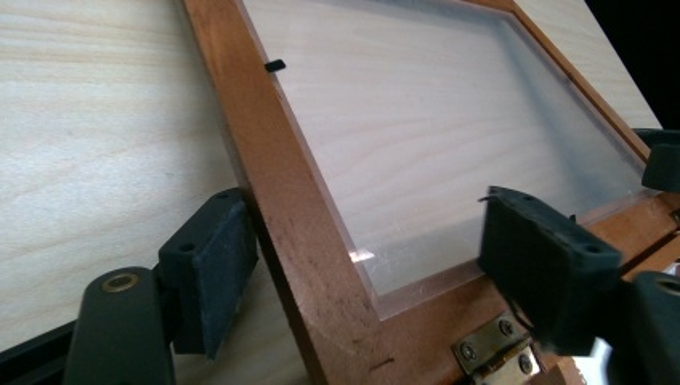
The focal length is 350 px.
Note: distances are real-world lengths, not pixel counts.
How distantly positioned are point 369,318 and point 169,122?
0.305 ft

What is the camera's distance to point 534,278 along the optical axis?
7.5cm

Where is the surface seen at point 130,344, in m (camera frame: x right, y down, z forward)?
(-0.030, 0.022, 0.049)

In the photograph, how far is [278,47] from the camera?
15.4 centimetres

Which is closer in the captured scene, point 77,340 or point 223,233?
point 77,340

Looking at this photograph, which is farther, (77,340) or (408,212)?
(408,212)

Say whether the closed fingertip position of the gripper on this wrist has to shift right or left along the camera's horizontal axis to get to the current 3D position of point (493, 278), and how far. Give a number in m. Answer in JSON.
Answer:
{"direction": "right", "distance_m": 0.029}

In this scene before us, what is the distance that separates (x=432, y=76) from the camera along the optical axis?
207 mm

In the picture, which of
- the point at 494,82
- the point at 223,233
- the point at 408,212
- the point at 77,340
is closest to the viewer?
the point at 77,340

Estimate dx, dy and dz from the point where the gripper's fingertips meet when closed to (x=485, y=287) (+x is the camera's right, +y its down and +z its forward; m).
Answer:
(0.026, 0.017, -0.027)

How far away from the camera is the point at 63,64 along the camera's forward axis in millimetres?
107

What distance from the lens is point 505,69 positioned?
25.9 centimetres

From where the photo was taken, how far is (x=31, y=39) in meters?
0.105

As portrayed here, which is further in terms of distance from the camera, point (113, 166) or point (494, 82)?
point (494, 82)

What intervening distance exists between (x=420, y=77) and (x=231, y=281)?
0.168 meters

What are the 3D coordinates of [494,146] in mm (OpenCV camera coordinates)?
(96, -27, 211)

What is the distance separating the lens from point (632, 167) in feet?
0.719

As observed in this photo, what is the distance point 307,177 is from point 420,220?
89 mm

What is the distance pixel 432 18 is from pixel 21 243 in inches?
9.60

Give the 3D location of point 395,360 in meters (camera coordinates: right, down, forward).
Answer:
(0.011, 0.032, 0.067)

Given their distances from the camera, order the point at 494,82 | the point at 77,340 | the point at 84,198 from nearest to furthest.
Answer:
the point at 77,340
the point at 84,198
the point at 494,82

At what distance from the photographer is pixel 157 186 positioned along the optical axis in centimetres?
10.7

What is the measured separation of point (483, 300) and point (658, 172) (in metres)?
0.165

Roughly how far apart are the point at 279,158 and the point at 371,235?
0.069 meters

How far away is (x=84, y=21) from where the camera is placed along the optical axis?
11.6 cm

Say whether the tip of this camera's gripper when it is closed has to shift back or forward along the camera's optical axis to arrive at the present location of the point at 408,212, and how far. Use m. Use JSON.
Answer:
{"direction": "forward", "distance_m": 0.042}

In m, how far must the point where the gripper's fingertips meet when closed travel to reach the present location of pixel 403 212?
0.044
